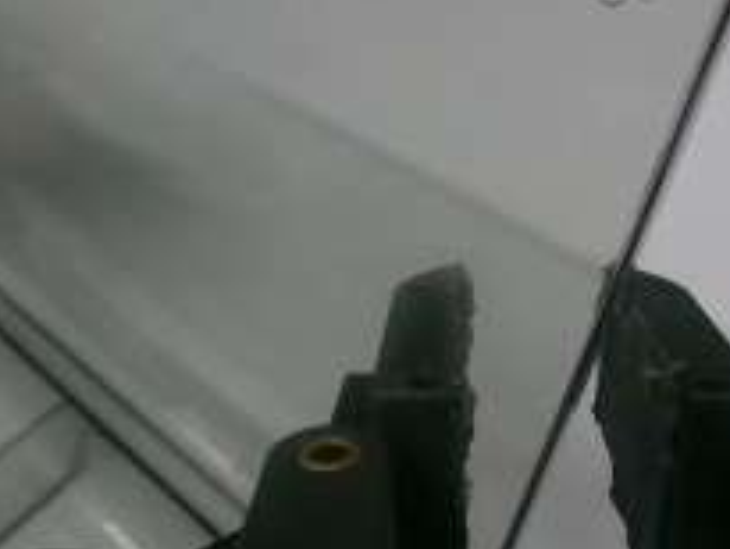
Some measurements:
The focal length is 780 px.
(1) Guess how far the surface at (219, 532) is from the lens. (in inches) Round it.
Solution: roughly 8 inches
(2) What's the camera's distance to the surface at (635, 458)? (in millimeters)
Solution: roughly 82 millimeters
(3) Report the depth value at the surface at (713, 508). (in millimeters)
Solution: roughly 72 millimeters
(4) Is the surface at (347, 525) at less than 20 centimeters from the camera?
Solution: yep
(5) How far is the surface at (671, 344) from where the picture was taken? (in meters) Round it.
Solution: roughly 0.08 meters
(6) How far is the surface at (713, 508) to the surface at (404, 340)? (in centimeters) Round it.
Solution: roughly 4 centimeters
